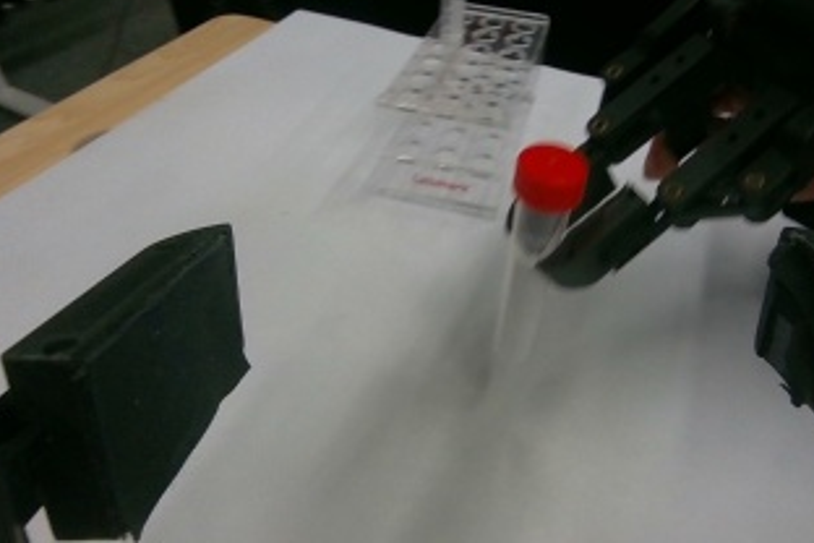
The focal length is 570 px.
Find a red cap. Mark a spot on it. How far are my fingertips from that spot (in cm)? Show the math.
Where the fingertips would meet: at (494, 268), depth ≈ 11.4 cm
Red cap: at (551, 168), depth ≈ 16.6 cm
Forward = object depth - fingertip depth = 16.6 - 11.4 = 5.2 cm
Right of the fingertips ≈ 2.1 cm
Down from the fingertips ≈ -2.6 cm
Distance = √(forward² + right² + down²) = √(5.2² + 2.1² + (-2.6)²) = 6.2 cm
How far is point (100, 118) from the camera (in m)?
0.47
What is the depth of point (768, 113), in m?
0.17
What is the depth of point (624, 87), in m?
0.20
